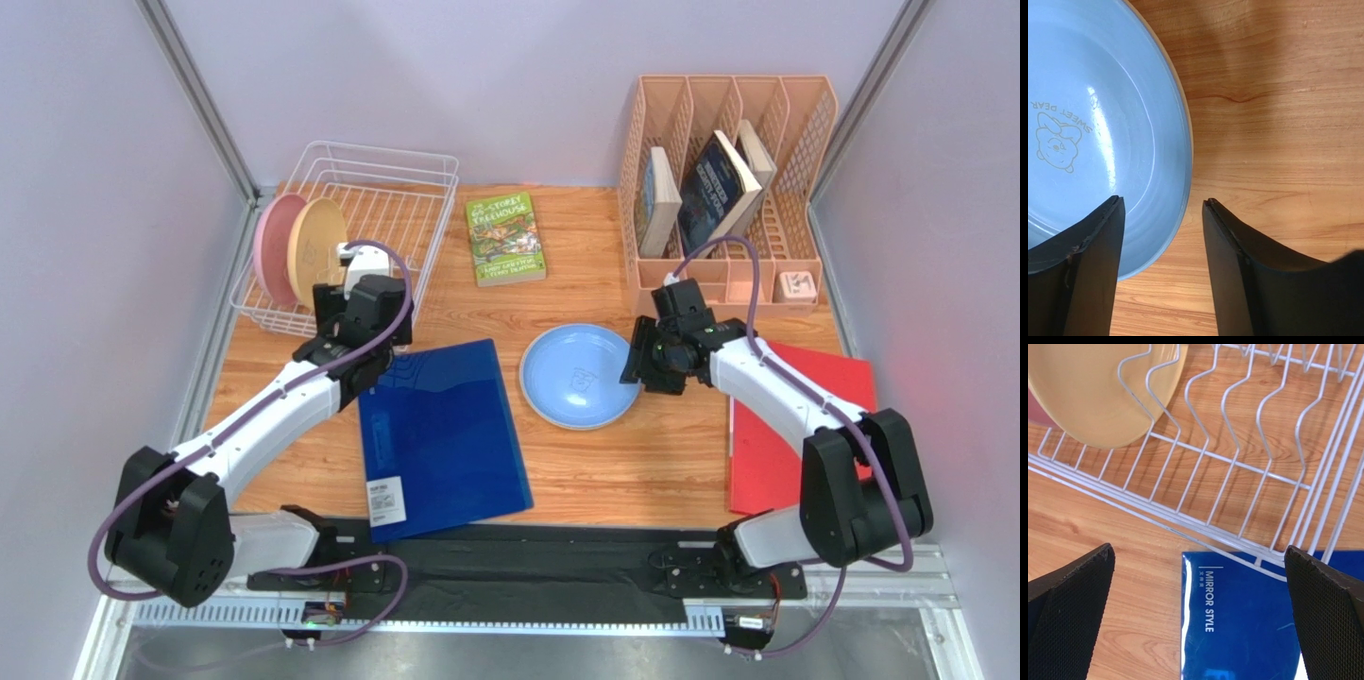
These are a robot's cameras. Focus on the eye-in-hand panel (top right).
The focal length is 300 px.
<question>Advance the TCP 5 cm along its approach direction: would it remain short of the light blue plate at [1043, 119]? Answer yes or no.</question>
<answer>Yes</answer>
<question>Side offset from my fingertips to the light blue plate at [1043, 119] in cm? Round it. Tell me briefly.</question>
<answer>About 8 cm to the left.</answer>
